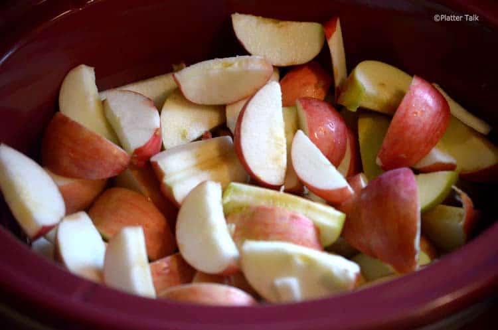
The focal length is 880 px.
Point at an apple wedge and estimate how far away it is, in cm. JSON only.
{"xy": [288, 202], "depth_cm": 51.6}
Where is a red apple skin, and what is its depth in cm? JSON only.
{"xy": [386, 219], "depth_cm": 49.2}
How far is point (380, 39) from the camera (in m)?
0.612
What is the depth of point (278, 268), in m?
0.464
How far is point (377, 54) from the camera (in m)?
0.622
